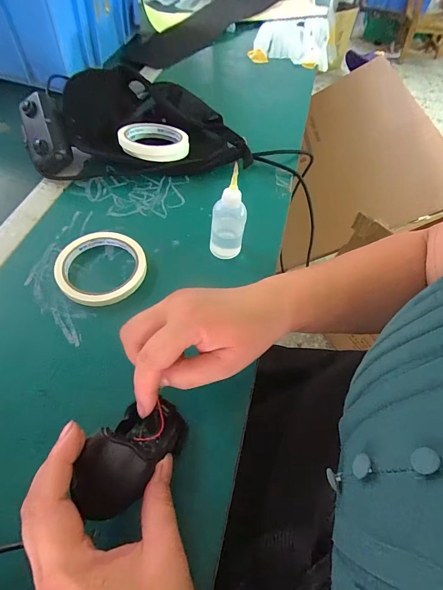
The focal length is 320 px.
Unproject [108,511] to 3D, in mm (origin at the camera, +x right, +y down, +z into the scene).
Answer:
(-77, 149, 219)

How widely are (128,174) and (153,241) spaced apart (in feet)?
0.428

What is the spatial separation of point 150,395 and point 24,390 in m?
0.146

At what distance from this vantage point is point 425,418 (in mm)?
160

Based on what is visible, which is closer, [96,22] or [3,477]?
[3,477]

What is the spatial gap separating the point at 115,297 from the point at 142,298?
1.09 inches

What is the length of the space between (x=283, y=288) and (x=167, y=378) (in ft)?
0.378

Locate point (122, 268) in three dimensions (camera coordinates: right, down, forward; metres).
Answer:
(-0.114, -0.031, 0.368)

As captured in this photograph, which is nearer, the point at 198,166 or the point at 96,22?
the point at 198,166

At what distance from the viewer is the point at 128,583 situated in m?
0.166

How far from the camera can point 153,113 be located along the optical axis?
495mm

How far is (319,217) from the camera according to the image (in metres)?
1.167

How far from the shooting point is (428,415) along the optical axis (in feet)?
0.525

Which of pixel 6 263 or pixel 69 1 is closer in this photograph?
pixel 6 263

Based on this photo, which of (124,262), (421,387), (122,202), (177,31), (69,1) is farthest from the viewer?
(177,31)

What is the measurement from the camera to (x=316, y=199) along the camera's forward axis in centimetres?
109.8

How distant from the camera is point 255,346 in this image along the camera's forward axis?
0.240m

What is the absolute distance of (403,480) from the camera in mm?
152

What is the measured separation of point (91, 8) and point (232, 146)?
0.374 meters

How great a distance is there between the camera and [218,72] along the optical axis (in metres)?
0.672

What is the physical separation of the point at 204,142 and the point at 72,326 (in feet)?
1.083

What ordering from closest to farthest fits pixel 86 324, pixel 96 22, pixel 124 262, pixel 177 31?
pixel 86 324 < pixel 124 262 < pixel 96 22 < pixel 177 31

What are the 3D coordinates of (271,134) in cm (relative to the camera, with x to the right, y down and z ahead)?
(14.8, -47.4, 94.6)
